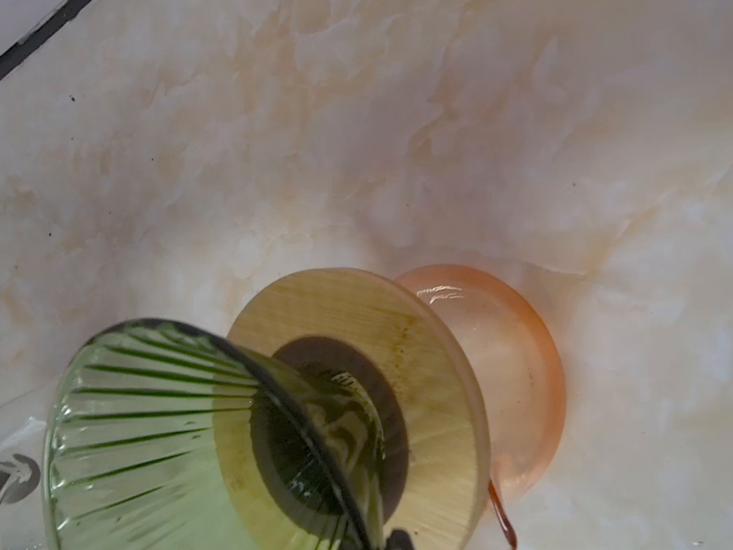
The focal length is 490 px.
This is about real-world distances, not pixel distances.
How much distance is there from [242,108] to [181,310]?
0.13 meters

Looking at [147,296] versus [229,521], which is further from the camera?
[147,296]

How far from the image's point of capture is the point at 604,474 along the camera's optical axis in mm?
203

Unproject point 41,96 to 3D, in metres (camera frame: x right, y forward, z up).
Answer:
(-0.276, 0.420, 0.142)

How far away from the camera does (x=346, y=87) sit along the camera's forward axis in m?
0.27

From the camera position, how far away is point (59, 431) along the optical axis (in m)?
0.12

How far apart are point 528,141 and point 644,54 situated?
0.174 feet

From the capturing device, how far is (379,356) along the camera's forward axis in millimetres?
136

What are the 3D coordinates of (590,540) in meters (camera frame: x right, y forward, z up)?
(0.096, 0.205, -0.106)

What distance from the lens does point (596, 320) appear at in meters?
0.20

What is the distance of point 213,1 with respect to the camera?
1.043 ft

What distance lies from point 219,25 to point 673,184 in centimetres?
27.3

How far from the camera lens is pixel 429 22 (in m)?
0.24

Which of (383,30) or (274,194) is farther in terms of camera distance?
(274,194)

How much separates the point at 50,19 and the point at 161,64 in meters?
0.19

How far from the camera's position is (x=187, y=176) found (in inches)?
13.00

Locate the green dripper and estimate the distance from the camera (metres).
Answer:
(164,471), 0.136 metres
